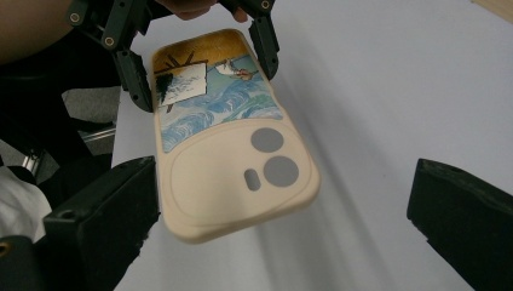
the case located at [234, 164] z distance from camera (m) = 0.14
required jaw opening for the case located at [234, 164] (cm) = 8
